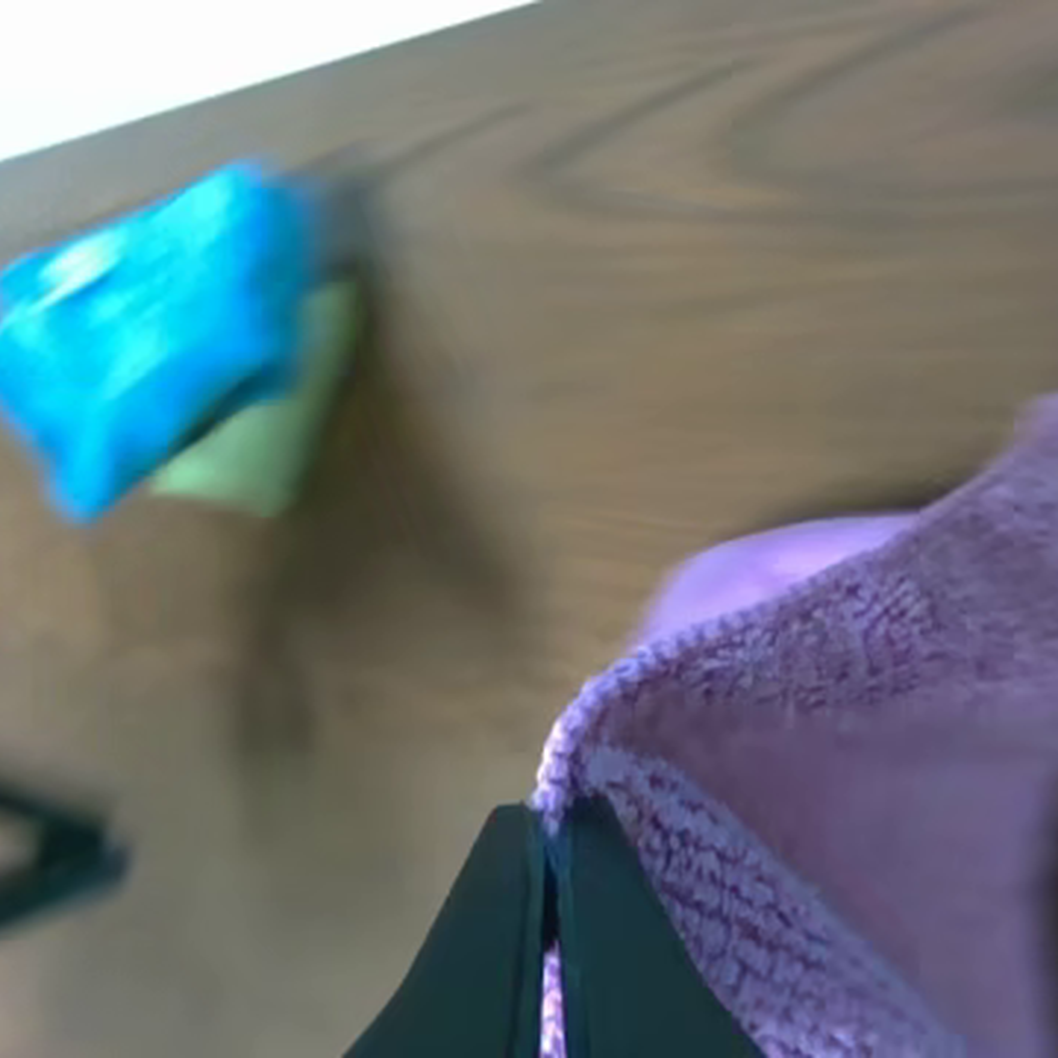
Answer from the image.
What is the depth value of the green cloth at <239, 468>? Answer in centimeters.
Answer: roughly 43.1 centimeters
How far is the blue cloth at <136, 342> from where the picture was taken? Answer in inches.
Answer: roughly 17.0 inches
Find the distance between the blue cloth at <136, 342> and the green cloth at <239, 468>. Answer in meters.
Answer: roughly 0.074 meters
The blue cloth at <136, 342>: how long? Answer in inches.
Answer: roughly 6.9 inches
